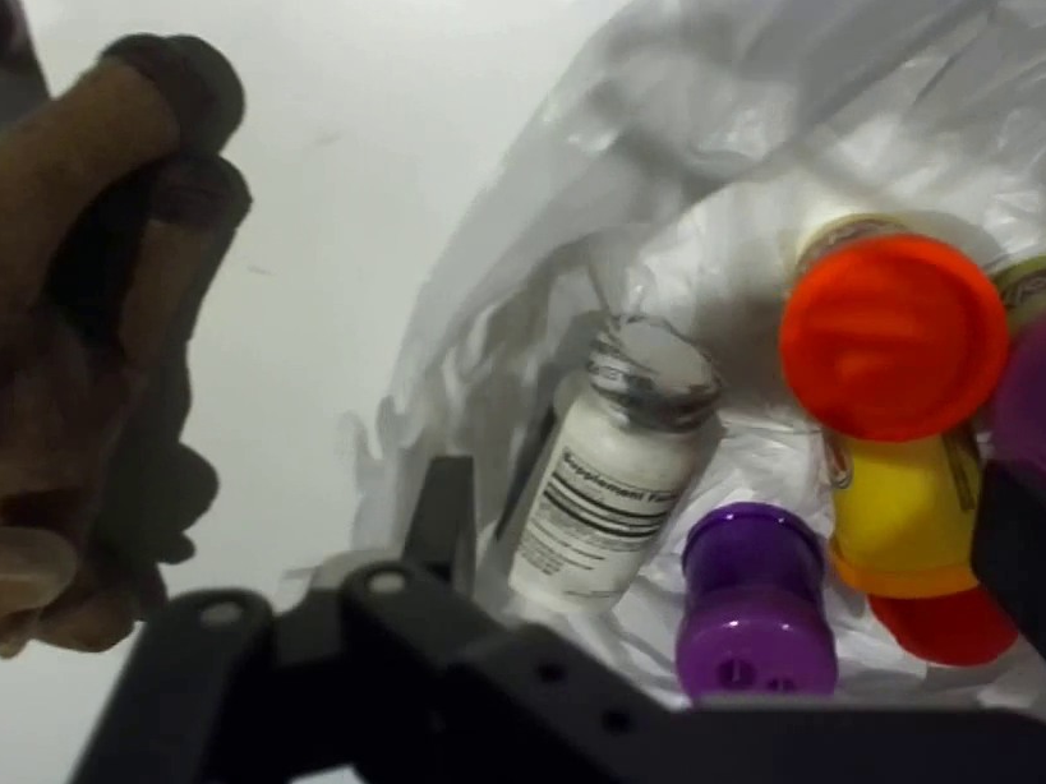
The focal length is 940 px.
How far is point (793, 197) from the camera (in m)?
0.26
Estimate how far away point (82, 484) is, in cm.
29.4
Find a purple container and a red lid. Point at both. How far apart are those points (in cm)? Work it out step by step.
Purple container: at (756, 605), depth ≈ 25.5 cm
Red lid: at (943, 627), depth ≈ 26.5 cm
Difference across the image ≈ 5.5 cm
Depth difference = 26.5 - 25.5 = 1.0 cm
Distance = √(difference across the image² + depth difference²) = √(5.5² + 1.0²) = 5.6 cm
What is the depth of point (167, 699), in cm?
9.3
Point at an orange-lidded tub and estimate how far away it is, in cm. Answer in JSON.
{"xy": [892, 337], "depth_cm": 22.6}
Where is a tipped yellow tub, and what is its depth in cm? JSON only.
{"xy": [899, 511], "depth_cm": 25.0}
